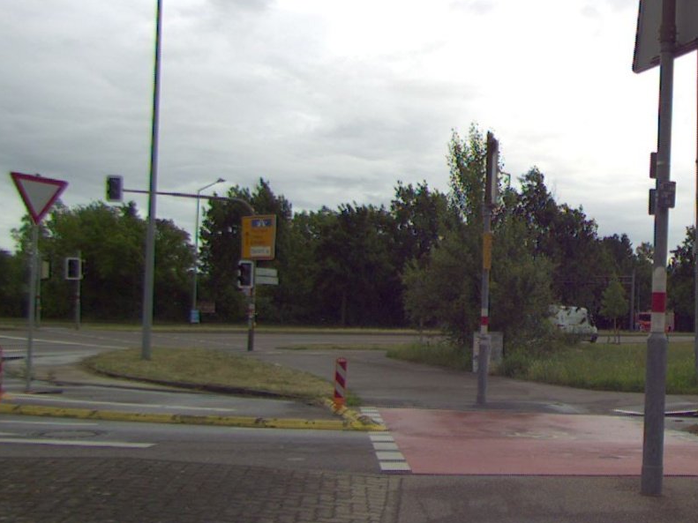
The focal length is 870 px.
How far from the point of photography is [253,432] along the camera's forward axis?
9.32m

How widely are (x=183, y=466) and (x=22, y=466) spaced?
3.24 ft

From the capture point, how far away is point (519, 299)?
2288 cm

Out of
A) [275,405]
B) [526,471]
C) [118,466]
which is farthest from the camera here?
[275,405]

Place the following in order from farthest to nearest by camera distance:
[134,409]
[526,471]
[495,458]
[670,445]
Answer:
[134,409] > [670,445] > [495,458] > [526,471]

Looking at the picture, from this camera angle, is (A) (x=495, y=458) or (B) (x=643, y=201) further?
(A) (x=495, y=458)

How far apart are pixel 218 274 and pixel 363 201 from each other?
1469 centimetres

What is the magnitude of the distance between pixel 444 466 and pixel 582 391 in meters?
9.28

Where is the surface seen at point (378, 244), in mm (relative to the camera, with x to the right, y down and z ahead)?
(2770, -1391, 78387)

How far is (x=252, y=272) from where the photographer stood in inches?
1328

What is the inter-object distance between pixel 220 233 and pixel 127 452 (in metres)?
62.9

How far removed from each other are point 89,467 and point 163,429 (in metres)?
3.06

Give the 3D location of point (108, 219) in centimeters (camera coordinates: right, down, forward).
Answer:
(-1524, -257, 6305)

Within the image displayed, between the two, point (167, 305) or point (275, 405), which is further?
point (167, 305)

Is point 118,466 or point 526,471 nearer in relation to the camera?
point 118,466

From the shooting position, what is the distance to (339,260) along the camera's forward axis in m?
76.9

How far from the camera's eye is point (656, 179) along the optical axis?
20.8 feet

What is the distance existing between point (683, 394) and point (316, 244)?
206 ft

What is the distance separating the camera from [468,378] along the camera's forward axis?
17398 millimetres

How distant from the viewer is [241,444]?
8.43 metres

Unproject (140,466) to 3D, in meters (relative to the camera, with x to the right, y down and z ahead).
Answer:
(-1.40, 1.39, 6.49)

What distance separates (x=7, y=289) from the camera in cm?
6451

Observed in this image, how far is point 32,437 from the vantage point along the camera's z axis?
8.77 meters
